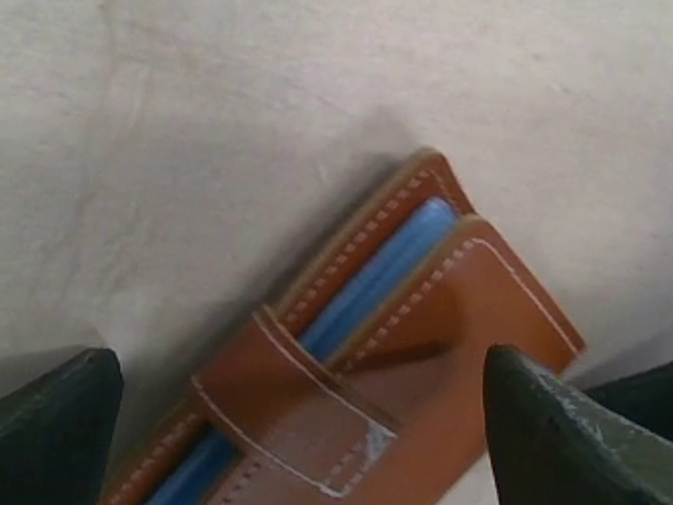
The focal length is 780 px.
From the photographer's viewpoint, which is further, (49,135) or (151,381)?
(151,381)

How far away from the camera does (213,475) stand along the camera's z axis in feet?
0.503

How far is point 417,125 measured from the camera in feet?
0.536

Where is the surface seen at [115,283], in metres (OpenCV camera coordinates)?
(-0.042, 0.006, 0.146)

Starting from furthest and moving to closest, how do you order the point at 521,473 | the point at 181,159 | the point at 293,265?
the point at 293,265
the point at 181,159
the point at 521,473

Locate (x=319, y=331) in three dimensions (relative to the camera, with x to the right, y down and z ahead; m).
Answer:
(-0.003, 0.015, 0.153)

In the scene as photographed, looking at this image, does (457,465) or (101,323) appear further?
(457,465)

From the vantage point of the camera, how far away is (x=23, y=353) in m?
0.144

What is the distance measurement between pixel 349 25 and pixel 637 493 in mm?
100

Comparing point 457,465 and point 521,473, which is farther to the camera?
point 457,465

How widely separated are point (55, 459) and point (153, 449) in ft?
0.135

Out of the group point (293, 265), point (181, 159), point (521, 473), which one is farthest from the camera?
point (293, 265)

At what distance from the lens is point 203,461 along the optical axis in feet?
0.506

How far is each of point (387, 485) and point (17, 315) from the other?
8.1 centimetres

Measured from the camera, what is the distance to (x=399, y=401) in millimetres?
157

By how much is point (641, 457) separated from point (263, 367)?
7.5 centimetres

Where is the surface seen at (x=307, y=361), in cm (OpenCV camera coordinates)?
(-0.5, 2.0, 14.7)

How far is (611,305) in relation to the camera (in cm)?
21.7

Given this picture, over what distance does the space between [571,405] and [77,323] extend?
0.090 meters

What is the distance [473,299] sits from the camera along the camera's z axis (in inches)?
6.13

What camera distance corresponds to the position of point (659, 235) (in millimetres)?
215

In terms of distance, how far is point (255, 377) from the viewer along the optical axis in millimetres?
147
